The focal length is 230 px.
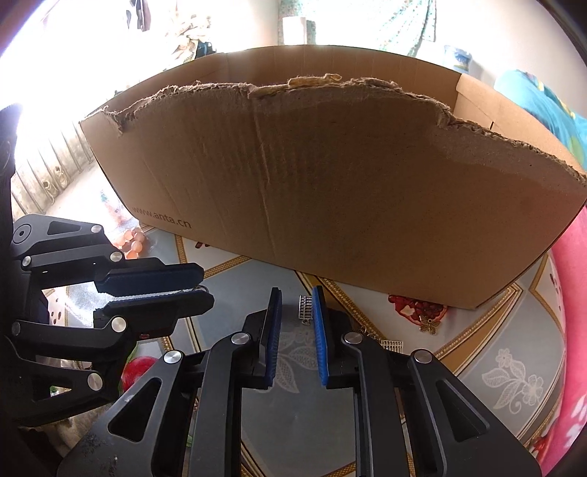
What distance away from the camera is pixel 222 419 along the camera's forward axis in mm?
41

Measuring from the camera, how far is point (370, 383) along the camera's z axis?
0.179 ft

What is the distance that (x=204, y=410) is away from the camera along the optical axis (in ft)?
0.143

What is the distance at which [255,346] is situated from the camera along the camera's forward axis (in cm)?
7.4

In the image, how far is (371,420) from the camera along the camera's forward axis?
42 millimetres

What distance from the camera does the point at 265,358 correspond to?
6.9 centimetres

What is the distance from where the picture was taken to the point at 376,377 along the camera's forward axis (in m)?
0.057
